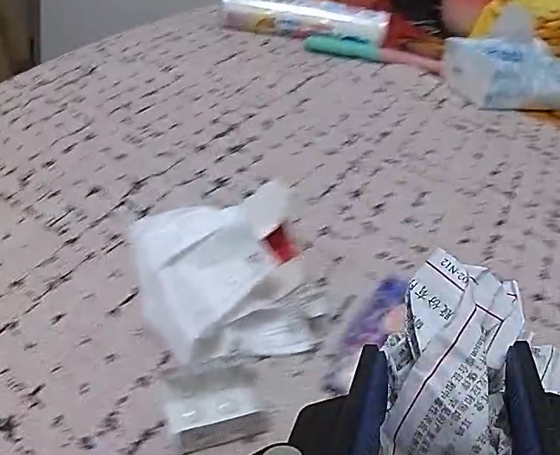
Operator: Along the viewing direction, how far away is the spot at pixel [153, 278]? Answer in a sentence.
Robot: The distance from the camera to the spot at pixel [153, 278] is 24.1 cm.
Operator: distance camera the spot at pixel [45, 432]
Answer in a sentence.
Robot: The range from the camera to the spot at pixel [45, 432] is 21.3 cm.
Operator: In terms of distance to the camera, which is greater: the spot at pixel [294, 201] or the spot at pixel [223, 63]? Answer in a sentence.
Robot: Of the pair the spot at pixel [294, 201] and the spot at pixel [223, 63], the one farther out is the spot at pixel [223, 63].
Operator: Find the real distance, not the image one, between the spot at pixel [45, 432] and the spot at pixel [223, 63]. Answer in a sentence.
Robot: Measured in 3D, the distance from the spot at pixel [45, 432] to the spot at pixel [223, 63] is 41.3 cm.
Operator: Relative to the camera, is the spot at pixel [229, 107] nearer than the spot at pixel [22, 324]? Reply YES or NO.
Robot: NO
